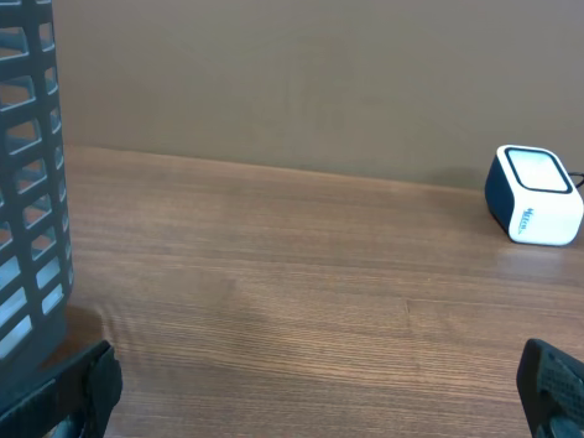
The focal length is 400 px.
Work out which of the surface at (x=107, y=364) and the surface at (x=296, y=345) is closer to the camera.
The surface at (x=107, y=364).
Measured from the camera, is the surface at (x=356, y=69) farther than the surface at (x=45, y=399)?
Yes.
does the surface at (x=413, y=254) sit further than 100 centimetres away from the lens
No.
What is the Euclidean distance between the surface at (x=296, y=345) and the surface at (x=107, y=364) (centimetres)?
24.3 centimetres.
What's the z-distance of the surface at (x=201, y=45) from the camera (centimetres)?
55.7 centimetres.
Camera distance of the surface at (x=300, y=365) (centimetres)?
30.6 centimetres.
